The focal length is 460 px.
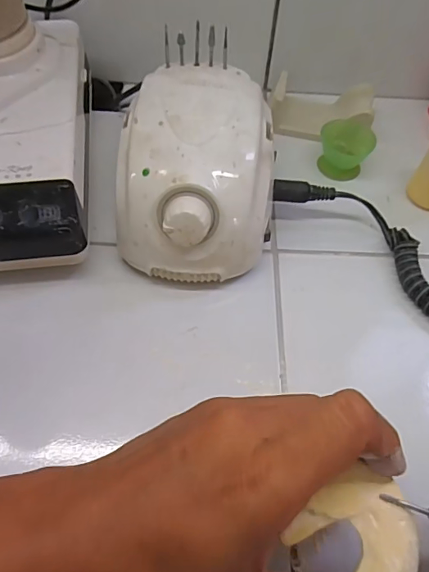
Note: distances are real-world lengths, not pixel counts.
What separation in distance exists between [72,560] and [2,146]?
9.34 inches

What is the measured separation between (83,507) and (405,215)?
1.014ft

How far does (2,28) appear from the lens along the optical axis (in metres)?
0.30

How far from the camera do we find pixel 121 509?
7.13 inches

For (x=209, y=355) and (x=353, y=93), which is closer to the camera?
(x=209, y=355)

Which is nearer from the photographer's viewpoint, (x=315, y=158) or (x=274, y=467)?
(x=274, y=467)

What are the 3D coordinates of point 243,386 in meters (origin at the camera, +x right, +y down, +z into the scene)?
(0.018, 0.061, 0.278)

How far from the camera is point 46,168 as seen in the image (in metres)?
0.28

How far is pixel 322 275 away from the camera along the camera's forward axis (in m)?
0.33

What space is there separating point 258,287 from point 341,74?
26.5 cm

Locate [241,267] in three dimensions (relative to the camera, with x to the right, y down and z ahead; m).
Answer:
(0.017, -0.012, 0.296)

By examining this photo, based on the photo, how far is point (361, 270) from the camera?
1.077 feet

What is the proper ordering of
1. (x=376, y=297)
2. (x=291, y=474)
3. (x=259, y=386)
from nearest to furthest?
1. (x=291, y=474)
2. (x=259, y=386)
3. (x=376, y=297)

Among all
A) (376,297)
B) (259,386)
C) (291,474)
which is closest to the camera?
(291,474)

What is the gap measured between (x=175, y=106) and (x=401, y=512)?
25.2cm

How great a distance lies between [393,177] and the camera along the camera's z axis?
376mm

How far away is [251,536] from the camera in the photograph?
164mm

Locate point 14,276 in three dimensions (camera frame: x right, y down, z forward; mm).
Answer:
(-136, -6, 310)

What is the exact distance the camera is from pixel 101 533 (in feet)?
0.59

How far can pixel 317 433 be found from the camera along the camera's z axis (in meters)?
0.17

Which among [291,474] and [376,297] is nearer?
[291,474]

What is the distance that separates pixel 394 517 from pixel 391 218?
0.24 m

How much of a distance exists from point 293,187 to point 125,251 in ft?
0.42
